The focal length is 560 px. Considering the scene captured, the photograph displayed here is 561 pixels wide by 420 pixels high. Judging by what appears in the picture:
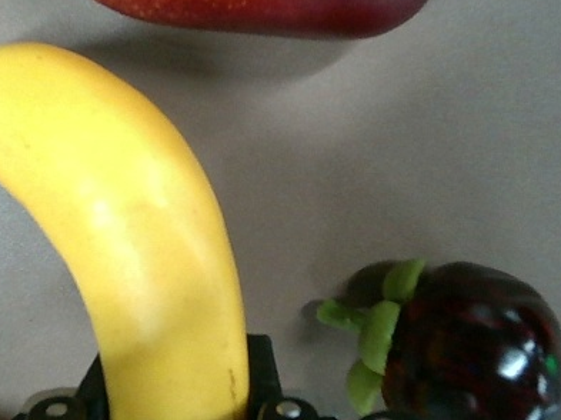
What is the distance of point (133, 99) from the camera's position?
0.121 metres

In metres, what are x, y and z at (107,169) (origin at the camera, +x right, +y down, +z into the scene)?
(-0.036, -0.008, 0.110)

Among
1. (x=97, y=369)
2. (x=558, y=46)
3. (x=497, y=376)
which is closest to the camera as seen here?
(x=97, y=369)

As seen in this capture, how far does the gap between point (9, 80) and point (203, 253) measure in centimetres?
5.7

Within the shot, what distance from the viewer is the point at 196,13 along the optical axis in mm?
143

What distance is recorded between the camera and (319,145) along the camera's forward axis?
19.4 cm

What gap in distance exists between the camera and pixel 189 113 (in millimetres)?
187

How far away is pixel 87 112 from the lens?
0.370 feet

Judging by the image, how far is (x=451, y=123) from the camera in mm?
196

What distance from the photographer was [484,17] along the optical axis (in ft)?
0.618

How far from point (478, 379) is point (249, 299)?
0.263 feet

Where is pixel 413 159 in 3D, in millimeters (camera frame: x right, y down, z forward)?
(46, -18, 198)

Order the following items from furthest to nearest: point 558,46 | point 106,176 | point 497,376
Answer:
point 558,46 > point 497,376 > point 106,176

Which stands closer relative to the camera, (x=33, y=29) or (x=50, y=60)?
(x=50, y=60)

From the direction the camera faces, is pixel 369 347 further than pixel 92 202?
Yes

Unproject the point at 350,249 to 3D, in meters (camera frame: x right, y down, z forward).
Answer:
(0.024, 0.014, 0.203)

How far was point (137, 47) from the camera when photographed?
7.10 inches

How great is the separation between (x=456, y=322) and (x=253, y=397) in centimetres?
6.7

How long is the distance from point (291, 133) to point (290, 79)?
19 mm

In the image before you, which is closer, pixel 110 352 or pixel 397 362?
pixel 110 352

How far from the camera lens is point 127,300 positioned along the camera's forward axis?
114mm

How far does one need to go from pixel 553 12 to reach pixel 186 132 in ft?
0.424

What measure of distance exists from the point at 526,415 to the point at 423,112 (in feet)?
0.318
